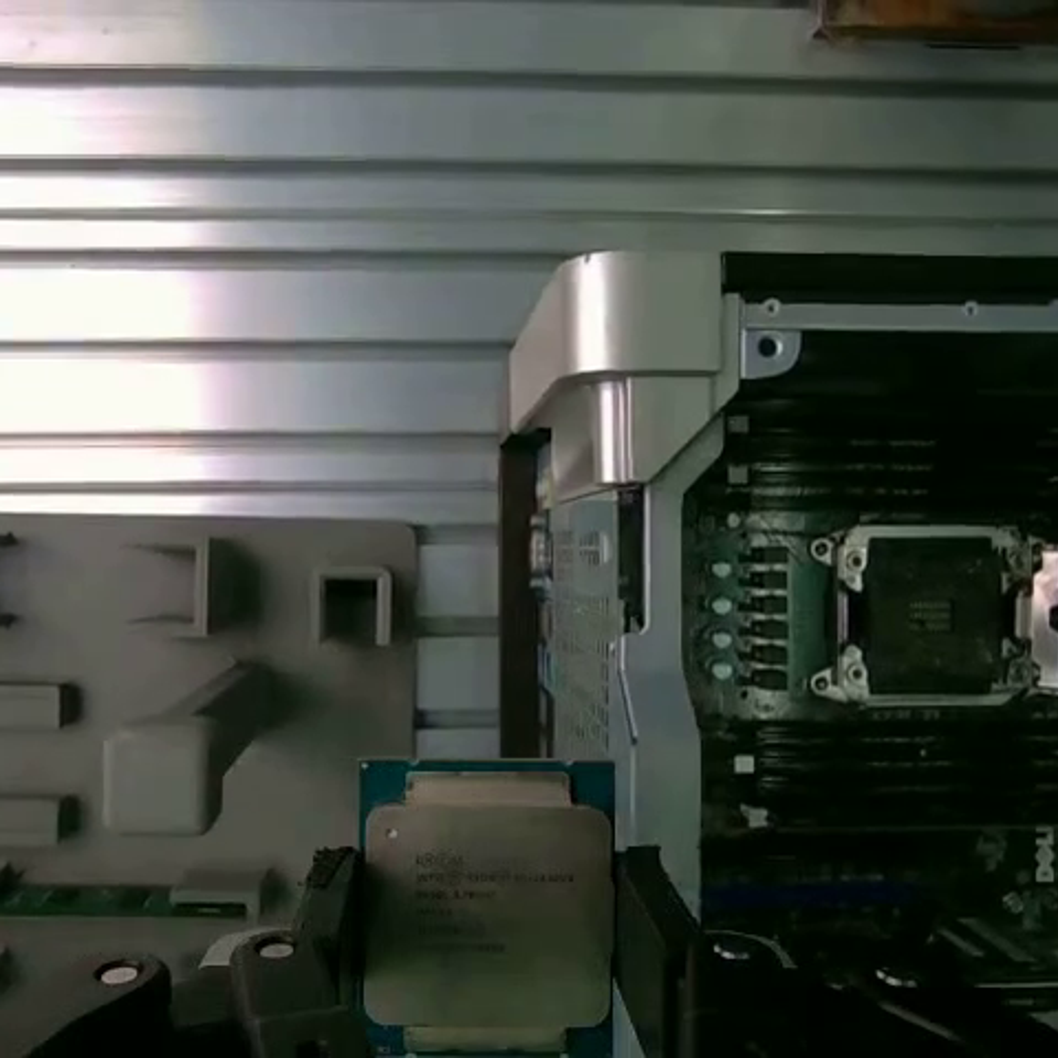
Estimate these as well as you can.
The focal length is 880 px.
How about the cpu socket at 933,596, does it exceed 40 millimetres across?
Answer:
Yes.
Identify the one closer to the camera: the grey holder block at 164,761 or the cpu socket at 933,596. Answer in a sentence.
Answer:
Looking at the grey holder block at 164,761 and the cpu socket at 933,596, what sits nearer the lens is the grey holder block.
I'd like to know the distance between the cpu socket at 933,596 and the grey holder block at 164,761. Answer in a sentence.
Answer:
The distance separating the cpu socket at 933,596 and the grey holder block at 164,761 is roughly 31.2 centimetres.
